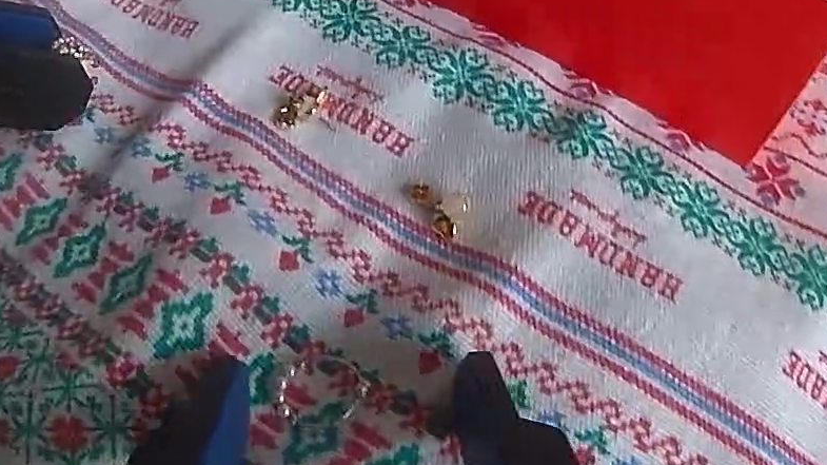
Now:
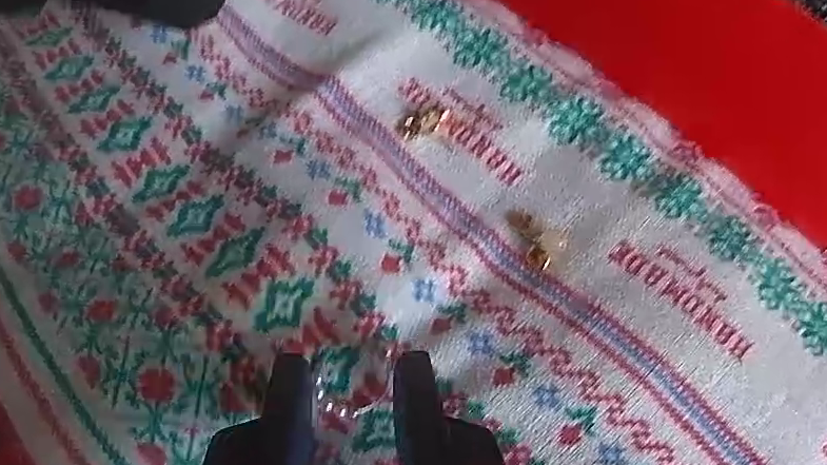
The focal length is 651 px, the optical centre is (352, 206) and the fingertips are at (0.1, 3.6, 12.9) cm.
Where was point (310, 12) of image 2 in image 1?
[169, 16]
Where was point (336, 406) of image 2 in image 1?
[259, 421]
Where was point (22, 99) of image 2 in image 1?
out of view
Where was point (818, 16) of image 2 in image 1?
out of view
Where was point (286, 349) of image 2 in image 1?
[195, 372]
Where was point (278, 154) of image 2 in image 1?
[155, 171]
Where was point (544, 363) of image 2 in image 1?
[466, 340]
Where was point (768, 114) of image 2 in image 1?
[663, 35]
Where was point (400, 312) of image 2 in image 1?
[308, 310]
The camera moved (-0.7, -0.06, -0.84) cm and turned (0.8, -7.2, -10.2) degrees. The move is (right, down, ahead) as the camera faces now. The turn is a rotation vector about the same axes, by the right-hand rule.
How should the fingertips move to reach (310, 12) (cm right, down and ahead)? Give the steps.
Same point in image 1: (169, 16)
Lens distortion: too large to triangulate
Depth ≈ 18.9 cm
Right of the camera ≈ -1.3 cm
Down from the camera ≈ -5.8 cm
From the fingertips = (right, down, depth) - fingertips = (-1.3, -5.8, 18.9) - (0.1, 3.6, 12.9) = (-1.4, -9.4, 6.0) cm
Between the fingers? no
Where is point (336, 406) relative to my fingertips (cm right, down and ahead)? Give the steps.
Same point in image 1: (259, 421)
Lens distortion: too large to triangulate
Depth ≈ 12.8 cm
Right of the camera ≈ -0.3 cm
Down from the camera ≈ 4.1 cm
From the fingertips = (right, down, depth) - fingertips = (-0.3, 4.1, 12.8) - (0.1, 3.6, 12.9) = (-0.4, 0.5, -0.1) cm
Between the fingers? yes
